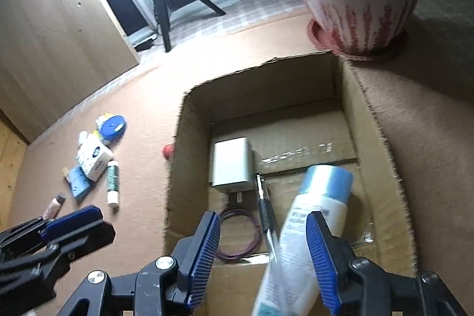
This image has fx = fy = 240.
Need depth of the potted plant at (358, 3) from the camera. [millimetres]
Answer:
Its depth is about 189 millimetres.
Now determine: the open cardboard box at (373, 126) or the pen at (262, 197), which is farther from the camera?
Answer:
It's the pen.
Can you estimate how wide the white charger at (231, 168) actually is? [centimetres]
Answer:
4.1 centimetres or so.
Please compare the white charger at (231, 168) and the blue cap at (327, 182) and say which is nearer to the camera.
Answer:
The blue cap is nearer.
